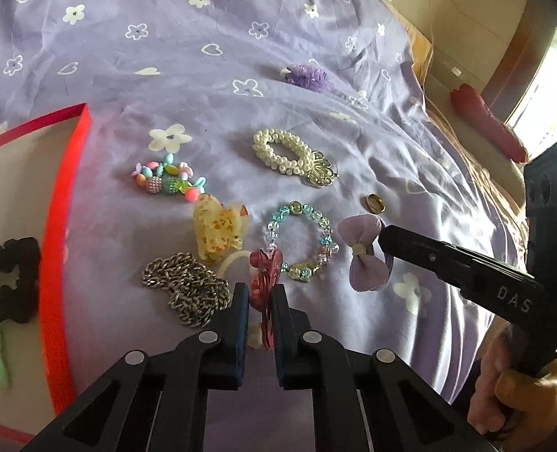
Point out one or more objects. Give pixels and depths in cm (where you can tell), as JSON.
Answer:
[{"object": "red-rimmed box", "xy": [62, 215], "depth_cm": 11.5}, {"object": "blue bead bracelet", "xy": [301, 239]}, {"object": "pink hair clip", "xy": [265, 281], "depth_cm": 13.1}, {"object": "black scrunchie", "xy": [6, 278]}, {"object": "silver chain", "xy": [188, 285]}, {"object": "pearl bracelet", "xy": [289, 156]}]

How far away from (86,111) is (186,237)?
0.582 feet

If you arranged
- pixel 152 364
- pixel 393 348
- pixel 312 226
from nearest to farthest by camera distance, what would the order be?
pixel 152 364
pixel 393 348
pixel 312 226

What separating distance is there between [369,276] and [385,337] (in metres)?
0.049

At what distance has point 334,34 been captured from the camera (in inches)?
16.99

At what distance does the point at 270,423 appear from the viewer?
3.75 inches

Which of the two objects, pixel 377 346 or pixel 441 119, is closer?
pixel 377 346

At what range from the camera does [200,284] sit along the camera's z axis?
0.448 feet

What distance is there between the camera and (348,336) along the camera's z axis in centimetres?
13.5

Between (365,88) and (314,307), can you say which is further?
(365,88)

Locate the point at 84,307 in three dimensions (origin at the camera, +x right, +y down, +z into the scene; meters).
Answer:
(-0.113, 0.048, 0.102)

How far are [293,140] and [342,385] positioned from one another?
224mm

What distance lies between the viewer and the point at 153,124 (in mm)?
204

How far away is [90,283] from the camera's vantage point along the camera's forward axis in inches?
4.40

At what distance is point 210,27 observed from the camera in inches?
13.13

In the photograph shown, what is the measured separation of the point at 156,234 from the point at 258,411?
0.415 ft

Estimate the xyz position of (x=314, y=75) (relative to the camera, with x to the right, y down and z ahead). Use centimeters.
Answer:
(6.4, -24.5, 33.7)

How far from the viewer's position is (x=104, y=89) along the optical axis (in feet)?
0.672
